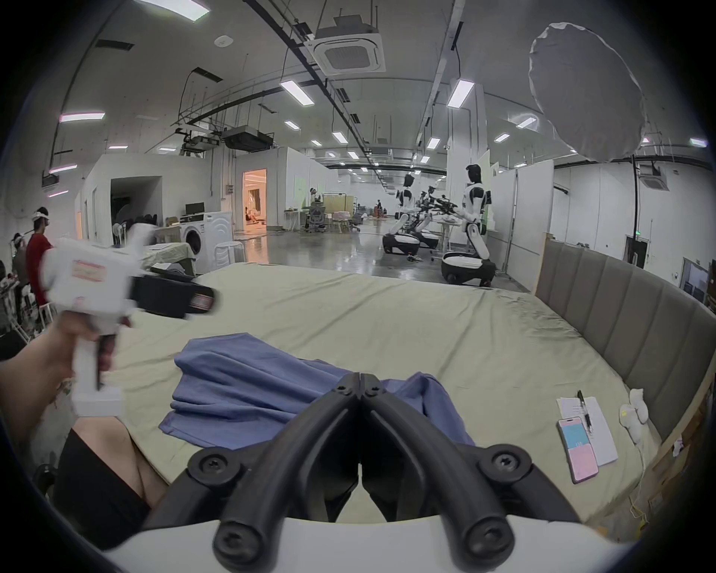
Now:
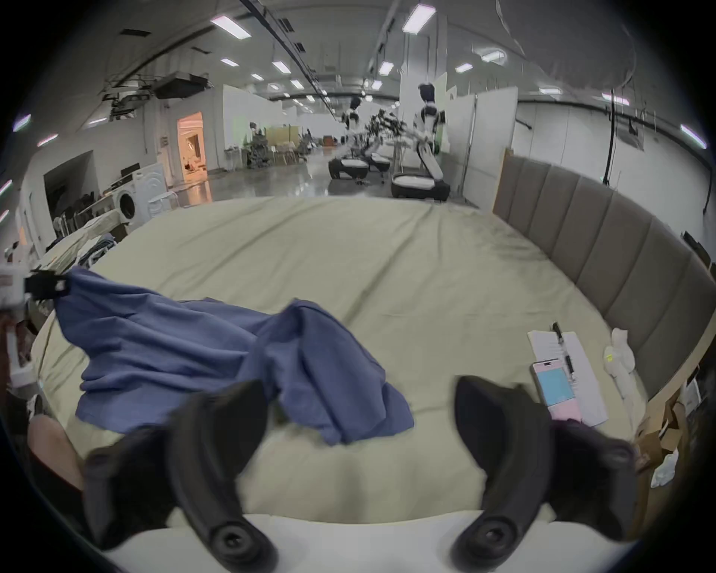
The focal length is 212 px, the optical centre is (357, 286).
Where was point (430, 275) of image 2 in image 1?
[486, 357]
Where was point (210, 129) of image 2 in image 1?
[273, 187]
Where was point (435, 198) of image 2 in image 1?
[482, 278]
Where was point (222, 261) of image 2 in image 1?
[319, 329]
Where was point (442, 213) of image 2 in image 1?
[493, 299]
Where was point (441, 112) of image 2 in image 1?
[487, 192]
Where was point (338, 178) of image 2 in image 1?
[391, 253]
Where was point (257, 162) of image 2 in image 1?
[314, 226]
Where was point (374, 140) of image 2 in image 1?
[425, 216]
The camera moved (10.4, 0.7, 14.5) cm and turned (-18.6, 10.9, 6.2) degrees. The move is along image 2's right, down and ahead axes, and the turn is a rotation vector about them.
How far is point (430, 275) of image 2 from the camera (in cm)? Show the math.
Match in image 1: (486, 357)
Lens distortion: too large to triangulate
Estimated depth ≈ 44.2 cm
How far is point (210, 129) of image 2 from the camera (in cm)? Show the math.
Match in image 1: (273, 187)
Lens distortion: too large to triangulate
Estimated depth ≈ 447.1 cm
